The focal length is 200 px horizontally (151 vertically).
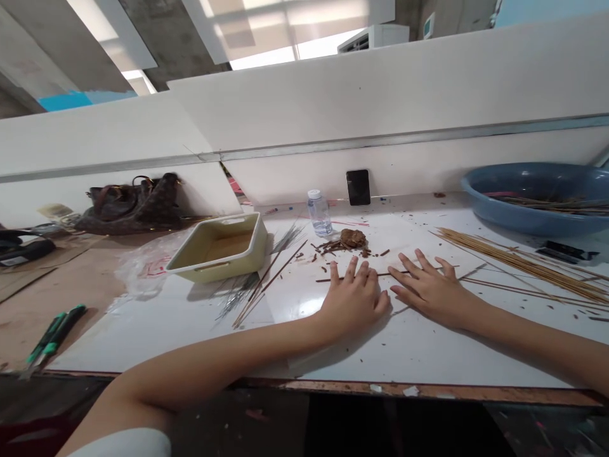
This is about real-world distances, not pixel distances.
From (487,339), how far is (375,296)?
0.17m

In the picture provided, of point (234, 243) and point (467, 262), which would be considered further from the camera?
point (234, 243)

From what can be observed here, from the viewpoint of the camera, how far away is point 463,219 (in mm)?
522

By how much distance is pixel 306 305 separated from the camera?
1.299 ft

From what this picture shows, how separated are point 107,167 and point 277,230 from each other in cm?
70.7

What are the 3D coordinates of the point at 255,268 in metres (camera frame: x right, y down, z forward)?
(-0.119, 0.131, 0.517)

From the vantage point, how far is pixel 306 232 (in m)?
0.64

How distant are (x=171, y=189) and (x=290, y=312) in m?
0.75

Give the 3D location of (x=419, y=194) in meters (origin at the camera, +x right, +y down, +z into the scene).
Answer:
(0.448, -0.179, 0.701)

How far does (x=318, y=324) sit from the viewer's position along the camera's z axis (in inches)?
12.11

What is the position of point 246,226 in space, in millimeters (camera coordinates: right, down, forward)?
(-176, -10, 649)

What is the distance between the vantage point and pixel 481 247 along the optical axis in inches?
16.49

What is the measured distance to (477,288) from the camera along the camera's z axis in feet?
1.10

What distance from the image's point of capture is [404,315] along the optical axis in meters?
0.33

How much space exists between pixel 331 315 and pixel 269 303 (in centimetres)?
16.0

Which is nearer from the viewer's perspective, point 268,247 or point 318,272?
point 318,272

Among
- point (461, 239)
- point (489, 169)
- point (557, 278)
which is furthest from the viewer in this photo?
point (489, 169)

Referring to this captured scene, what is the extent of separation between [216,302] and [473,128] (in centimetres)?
87.9

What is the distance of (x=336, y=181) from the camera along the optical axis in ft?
2.40

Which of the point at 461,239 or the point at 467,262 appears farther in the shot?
the point at 461,239

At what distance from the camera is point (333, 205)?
0.77 metres

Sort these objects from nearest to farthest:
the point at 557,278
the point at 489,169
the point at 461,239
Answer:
the point at 557,278 → the point at 461,239 → the point at 489,169

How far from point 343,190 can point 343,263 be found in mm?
445
